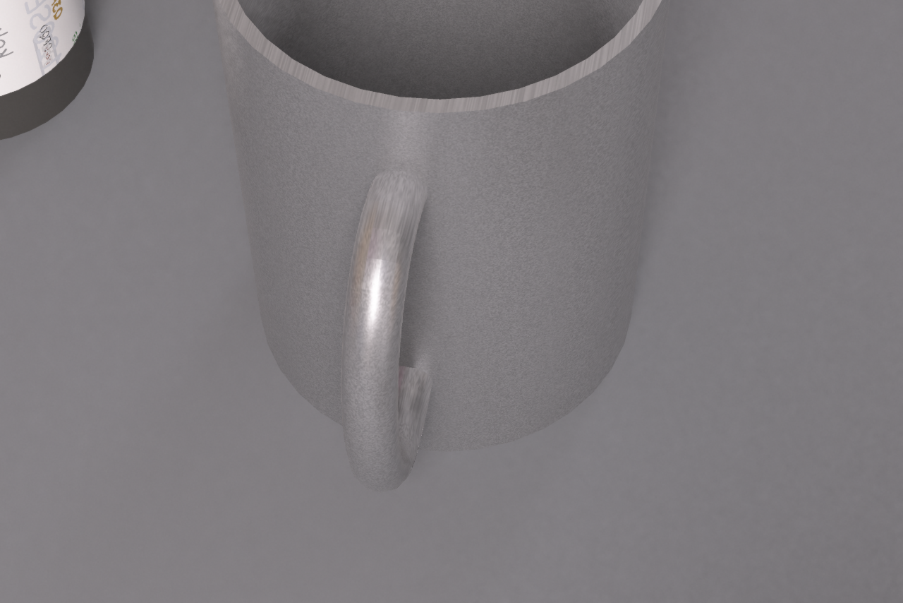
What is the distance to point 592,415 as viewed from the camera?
1.373 ft

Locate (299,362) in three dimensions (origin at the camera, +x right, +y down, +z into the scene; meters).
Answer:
(-0.032, 0.013, 0.410)

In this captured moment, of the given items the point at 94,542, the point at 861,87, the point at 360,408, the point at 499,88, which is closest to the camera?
the point at 360,408

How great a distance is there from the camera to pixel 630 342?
1.409 feet

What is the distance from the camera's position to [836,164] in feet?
1.50

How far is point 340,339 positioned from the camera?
0.39m

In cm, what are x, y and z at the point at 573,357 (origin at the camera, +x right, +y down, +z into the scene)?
(2.5, 1.2, 40.1)

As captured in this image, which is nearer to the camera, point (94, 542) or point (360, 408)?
point (360, 408)

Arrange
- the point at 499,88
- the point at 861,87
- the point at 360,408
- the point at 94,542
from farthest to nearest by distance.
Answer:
1. the point at 861,87
2. the point at 499,88
3. the point at 94,542
4. the point at 360,408

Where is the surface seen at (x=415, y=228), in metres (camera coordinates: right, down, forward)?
(-0.006, -0.013, 0.332)

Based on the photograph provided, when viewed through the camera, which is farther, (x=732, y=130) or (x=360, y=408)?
(x=732, y=130)

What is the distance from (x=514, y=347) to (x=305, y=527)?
0.197 ft

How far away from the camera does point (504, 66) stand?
431 millimetres

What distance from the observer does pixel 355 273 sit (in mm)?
327

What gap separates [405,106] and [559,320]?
77mm

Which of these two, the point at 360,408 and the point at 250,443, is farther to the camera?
the point at 250,443

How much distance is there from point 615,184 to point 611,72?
35 mm

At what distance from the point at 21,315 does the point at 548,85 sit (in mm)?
161

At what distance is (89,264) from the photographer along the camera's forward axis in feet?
1.45

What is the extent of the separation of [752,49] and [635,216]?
0.11 meters

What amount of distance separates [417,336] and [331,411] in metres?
0.04

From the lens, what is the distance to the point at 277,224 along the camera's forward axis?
0.37m

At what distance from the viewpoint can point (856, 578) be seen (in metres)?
0.40
